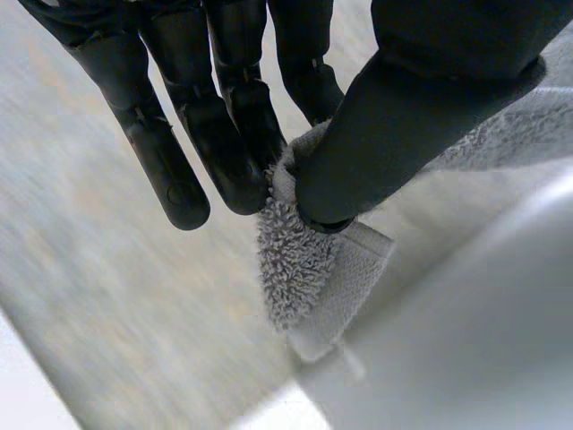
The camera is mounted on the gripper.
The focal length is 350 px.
What distance separates point (x=425, y=331) from the camera, in centimeters? Roughly is fine. Answer: 50 cm
Tell me how far into the scene point (x=252, y=291) sits, measured from the camera. Use centimeters. Roughly is fine. Answer: 55 cm
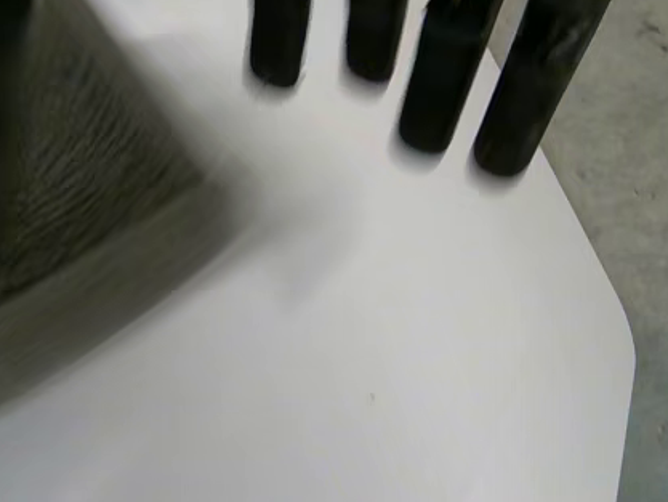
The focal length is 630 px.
What distance separates point (x=631, y=225) from the camera, in centimeters? Roughly is fine. Answer: 56 cm
Tell me how far into the scene point (x=630, y=286) sits, measured from the camera. Use centimeters. Roughly is fine. Answer: 58 cm
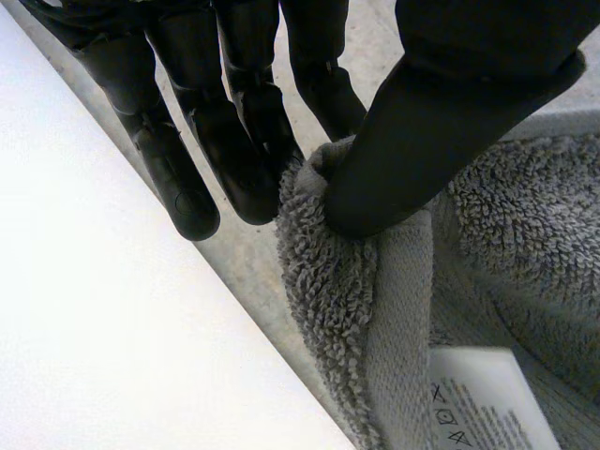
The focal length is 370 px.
What distance separates point (x=33, y=142) from the camera, in centimeters? Roughly is fine. Answer: 65 cm
Tell me how far into the scene point (x=307, y=420) sits, measured from the camera. Use centimeters. Roughly is fine. Answer: 66 cm
